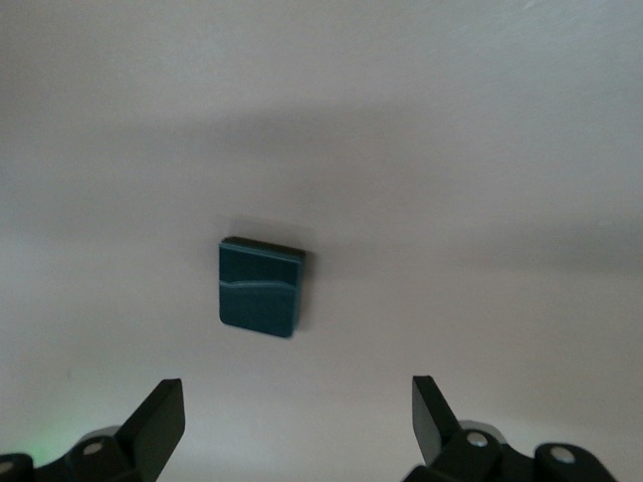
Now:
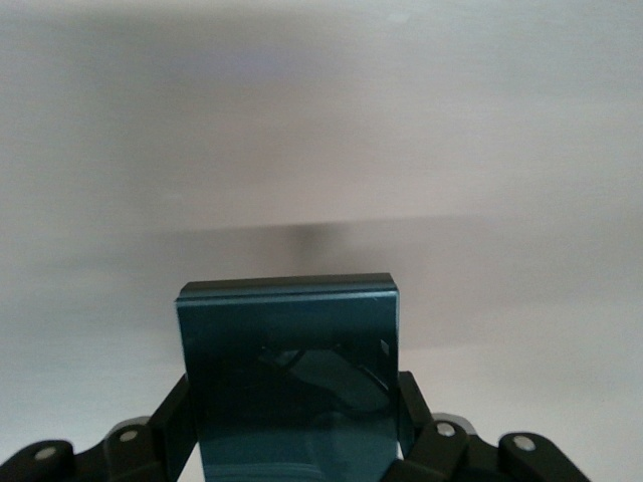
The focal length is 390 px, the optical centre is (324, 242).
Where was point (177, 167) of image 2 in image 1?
[625, 205]
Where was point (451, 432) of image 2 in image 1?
on the gripper
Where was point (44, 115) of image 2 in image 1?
[550, 175]
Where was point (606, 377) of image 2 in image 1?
out of view
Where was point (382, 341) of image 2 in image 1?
moved
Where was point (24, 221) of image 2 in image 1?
[504, 239]
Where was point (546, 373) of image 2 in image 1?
out of view
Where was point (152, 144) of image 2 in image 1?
[613, 190]
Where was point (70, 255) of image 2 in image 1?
[523, 262]
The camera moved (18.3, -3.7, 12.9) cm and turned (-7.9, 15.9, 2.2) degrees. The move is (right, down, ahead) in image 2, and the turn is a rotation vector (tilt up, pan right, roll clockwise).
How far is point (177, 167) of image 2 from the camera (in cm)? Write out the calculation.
Same point in image 1: (625, 205)
Lens distortion: small
Without the rotation = (625, 205) rotated by (7.9, -15.9, -2.2) degrees = (482, 151)
Parallax in x = 482 - 177 = 305 px
Pixels from centre = 482 - 324 = 158 px
Depth = (focal length * move right - pixels from centre * move ahead) / parallax = (390 * 18.3 - 158 * 12.9) / 305 = (7137 - 2038.2) / 305 = 5098.8 / 305 = 16.7 cm
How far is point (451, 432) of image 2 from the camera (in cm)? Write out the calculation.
Same point in image 1: it moves with the camera, so can't triangulate
Depth: about 10.6 cm
